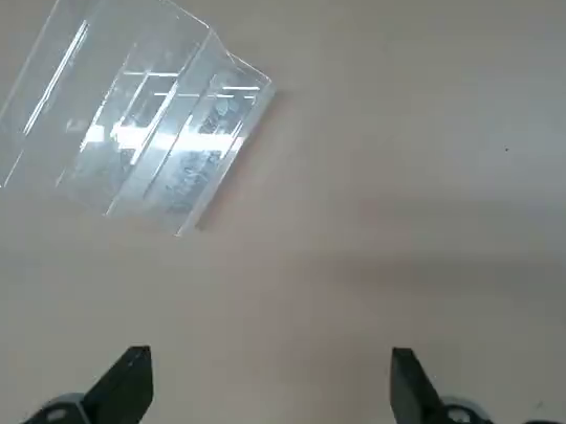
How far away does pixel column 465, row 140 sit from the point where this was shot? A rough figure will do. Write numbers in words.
Twenty-three inches
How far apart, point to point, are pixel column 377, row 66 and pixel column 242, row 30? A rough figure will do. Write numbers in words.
Eight inches
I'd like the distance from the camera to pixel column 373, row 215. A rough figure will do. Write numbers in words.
Twenty-three inches
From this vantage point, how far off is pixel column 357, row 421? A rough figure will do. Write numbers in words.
Twenty-four inches
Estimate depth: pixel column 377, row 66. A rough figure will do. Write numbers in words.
Twenty-two inches
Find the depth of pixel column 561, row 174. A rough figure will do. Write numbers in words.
Twenty-three inches
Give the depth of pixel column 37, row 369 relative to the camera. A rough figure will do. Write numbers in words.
Twenty-five inches
